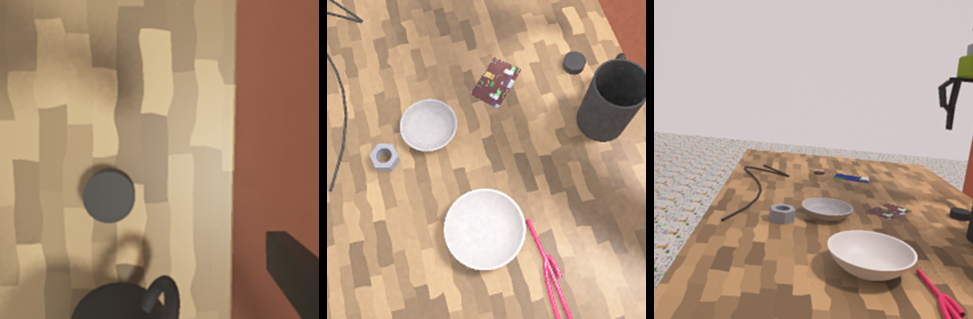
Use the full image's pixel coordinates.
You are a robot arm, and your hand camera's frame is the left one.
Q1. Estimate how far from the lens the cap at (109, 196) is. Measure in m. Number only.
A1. 0.303

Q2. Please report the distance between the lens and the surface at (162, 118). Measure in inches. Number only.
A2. 12.2

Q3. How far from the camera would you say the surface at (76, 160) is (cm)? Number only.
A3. 31.1

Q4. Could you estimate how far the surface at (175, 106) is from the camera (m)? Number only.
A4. 0.308

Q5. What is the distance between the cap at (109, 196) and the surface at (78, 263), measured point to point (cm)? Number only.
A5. 6.4

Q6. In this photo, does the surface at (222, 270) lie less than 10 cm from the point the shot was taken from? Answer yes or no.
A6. no

